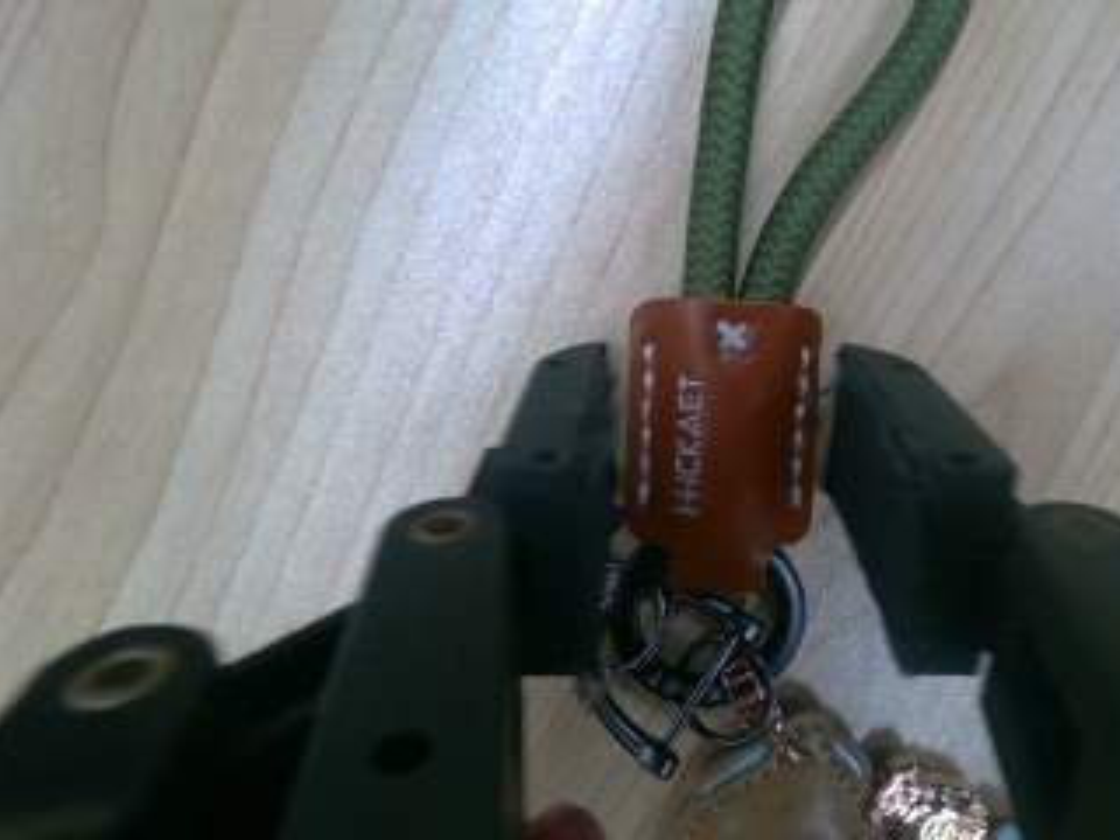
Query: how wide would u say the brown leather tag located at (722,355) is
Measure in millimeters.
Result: 22 mm
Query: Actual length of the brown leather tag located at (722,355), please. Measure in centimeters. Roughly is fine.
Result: 4 cm
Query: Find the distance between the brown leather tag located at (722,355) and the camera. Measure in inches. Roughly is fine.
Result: 4 in
